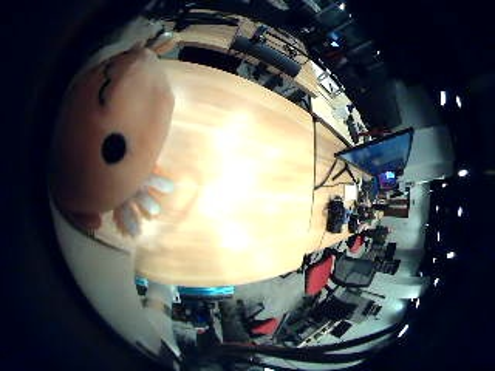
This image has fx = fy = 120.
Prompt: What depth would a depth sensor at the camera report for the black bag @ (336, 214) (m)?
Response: approx. 0.548m

